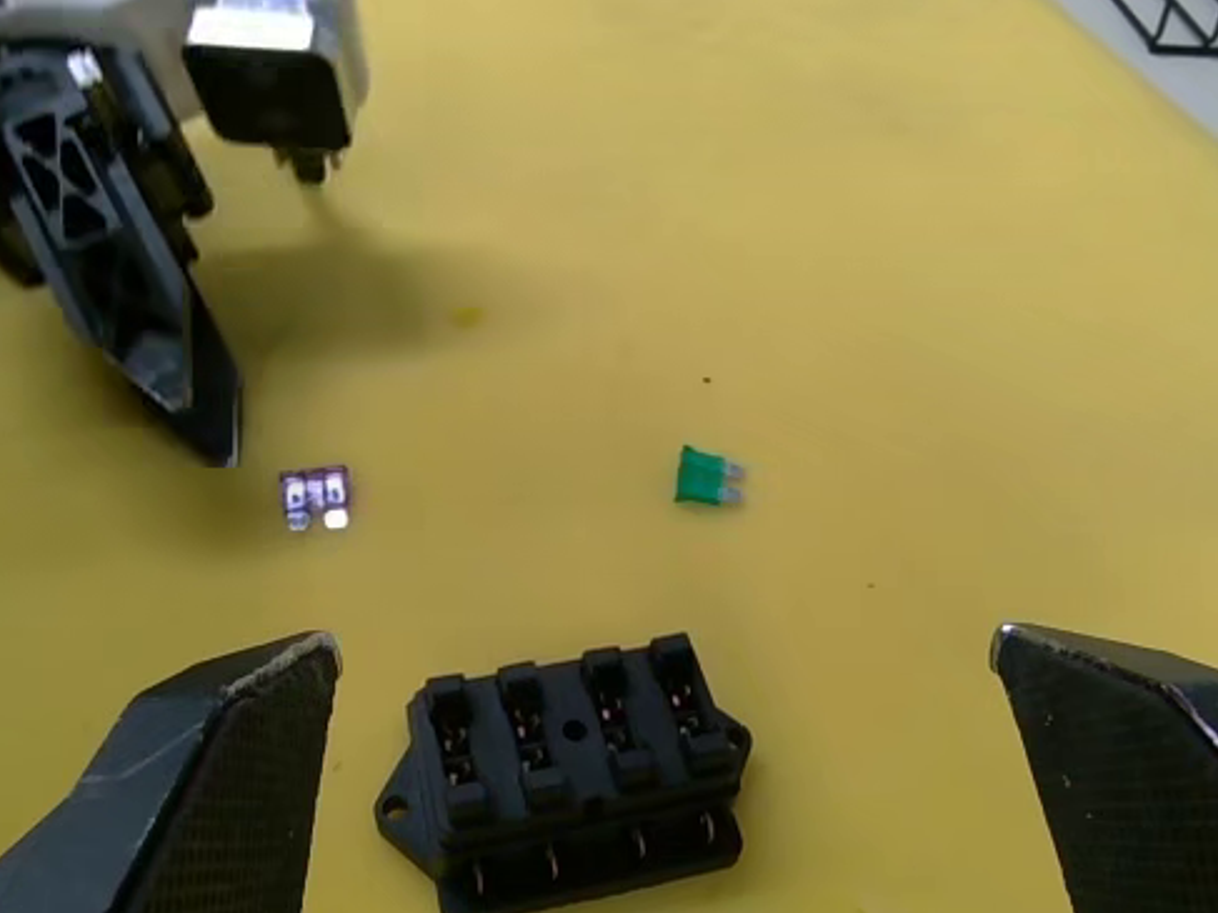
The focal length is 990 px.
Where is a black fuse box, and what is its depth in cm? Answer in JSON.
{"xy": [551, 786], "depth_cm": 18.7}
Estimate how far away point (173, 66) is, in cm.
26.0
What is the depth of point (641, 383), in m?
0.29
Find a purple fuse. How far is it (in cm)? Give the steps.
Pixel: (313, 494)
Opposite edges: (283, 503), (350, 496)
Size in pixels = √((350 − 283)² + (503 − 496)²) = 67 px
Real size ≈ 1.7 cm
Distance = focal length × real size / size in pixels = 990 × 1.7 / 67 = 25.1 cm
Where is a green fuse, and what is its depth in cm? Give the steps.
Pixel: (709, 481)
Opposite edges: (678, 473), (740, 479)
Size in pixels = √((740 − 678)² + (479 − 473)²) = 62 px
Real size ≈ 1.8 cm
Distance = focal length × real size / size in pixels = 990 × 1.8 / 62 = 28.7 cm
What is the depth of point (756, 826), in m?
0.21
